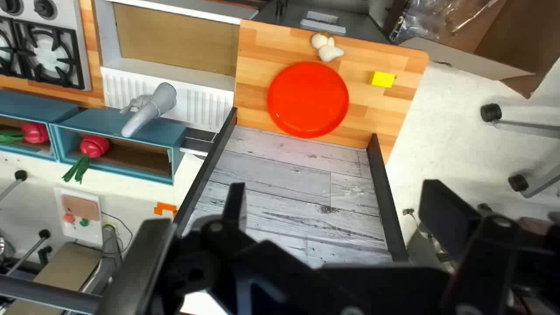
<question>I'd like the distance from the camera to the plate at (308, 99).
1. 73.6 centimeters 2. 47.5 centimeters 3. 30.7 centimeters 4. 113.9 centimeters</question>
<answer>1. 73.6 centimeters</answer>
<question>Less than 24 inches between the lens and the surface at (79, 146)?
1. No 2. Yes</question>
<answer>1. No</answer>
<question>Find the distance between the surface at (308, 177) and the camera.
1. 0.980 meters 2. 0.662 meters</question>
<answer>2. 0.662 meters</answer>
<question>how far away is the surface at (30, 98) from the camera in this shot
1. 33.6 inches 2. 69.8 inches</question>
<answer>1. 33.6 inches</answer>
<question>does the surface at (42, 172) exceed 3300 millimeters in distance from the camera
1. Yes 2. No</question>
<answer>2. No</answer>
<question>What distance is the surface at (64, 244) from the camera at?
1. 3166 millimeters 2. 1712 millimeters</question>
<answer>2. 1712 millimeters</answer>
